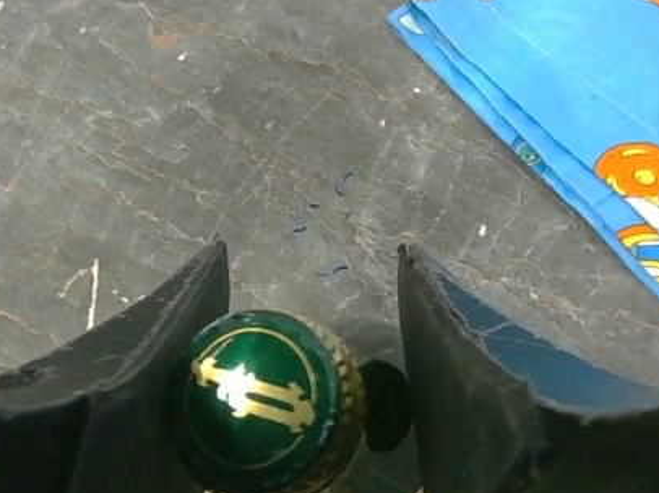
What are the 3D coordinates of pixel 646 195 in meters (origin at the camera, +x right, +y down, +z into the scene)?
(0.131, -0.021, 0.261)

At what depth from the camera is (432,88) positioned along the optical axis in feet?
1.015

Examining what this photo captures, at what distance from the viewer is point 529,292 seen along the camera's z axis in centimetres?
26.9

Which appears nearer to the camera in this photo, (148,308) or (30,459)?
(30,459)

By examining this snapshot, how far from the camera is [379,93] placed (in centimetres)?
31.4

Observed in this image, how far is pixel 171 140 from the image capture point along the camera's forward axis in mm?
329

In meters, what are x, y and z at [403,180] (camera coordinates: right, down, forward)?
(0.034, -0.031, 0.296)

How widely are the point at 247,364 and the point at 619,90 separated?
9.72 inches

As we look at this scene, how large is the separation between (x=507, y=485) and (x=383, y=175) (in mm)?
240

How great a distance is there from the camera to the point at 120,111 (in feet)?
1.121

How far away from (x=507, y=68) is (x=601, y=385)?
249mm

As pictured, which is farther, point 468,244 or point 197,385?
point 468,244

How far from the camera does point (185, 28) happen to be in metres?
0.352

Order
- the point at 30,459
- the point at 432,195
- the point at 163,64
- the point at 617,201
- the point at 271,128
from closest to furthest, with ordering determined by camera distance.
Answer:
1. the point at 30,459
2. the point at 617,201
3. the point at 432,195
4. the point at 271,128
5. the point at 163,64

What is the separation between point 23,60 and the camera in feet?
1.207

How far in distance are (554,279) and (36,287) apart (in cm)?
24.5

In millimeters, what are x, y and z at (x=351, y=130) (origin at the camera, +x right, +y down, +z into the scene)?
(11, -58, 310)

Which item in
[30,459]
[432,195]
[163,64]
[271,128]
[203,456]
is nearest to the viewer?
[30,459]

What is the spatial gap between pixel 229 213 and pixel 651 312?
7.48 inches

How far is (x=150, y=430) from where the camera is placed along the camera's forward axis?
0.078m

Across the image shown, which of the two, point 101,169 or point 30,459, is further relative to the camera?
point 101,169

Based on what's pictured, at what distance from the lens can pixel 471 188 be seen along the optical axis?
289 millimetres

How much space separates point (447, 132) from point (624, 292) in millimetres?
105
